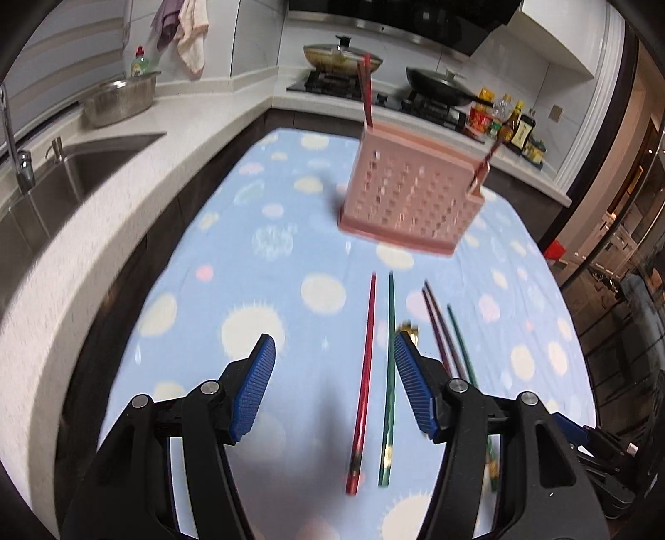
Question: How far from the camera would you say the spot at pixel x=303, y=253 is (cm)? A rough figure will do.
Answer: 30 cm

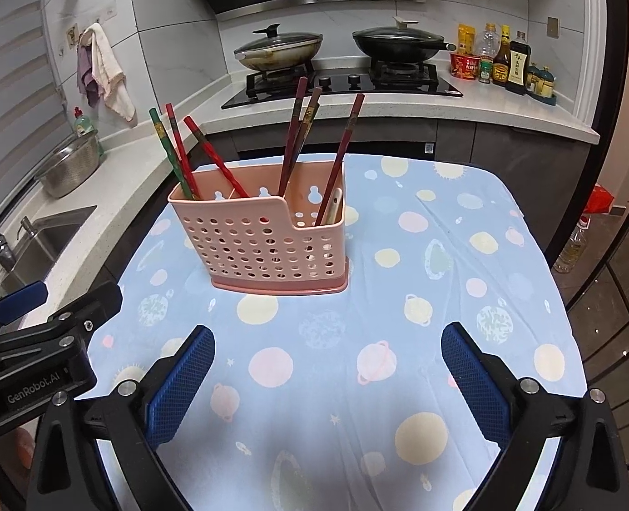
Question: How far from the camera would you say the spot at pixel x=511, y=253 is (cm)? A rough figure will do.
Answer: 34 cm

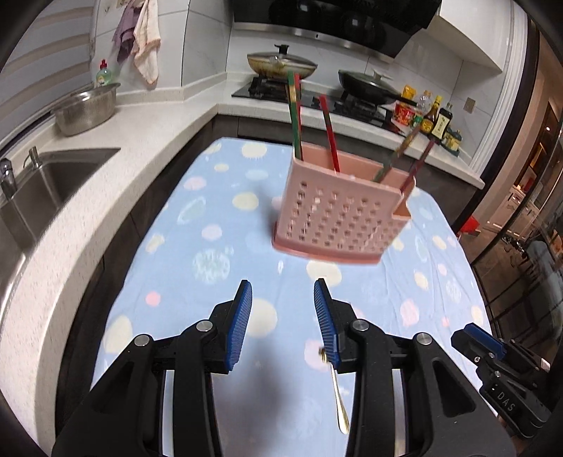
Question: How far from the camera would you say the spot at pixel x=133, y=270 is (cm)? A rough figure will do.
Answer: 24 cm

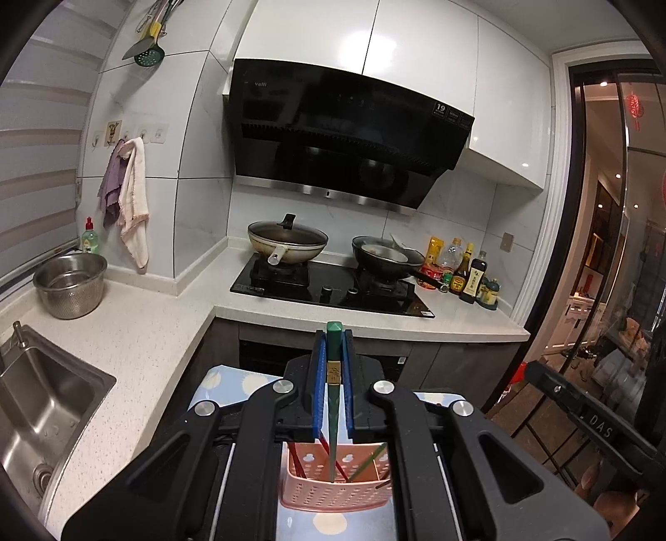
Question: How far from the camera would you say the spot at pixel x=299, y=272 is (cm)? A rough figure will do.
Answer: 104 cm

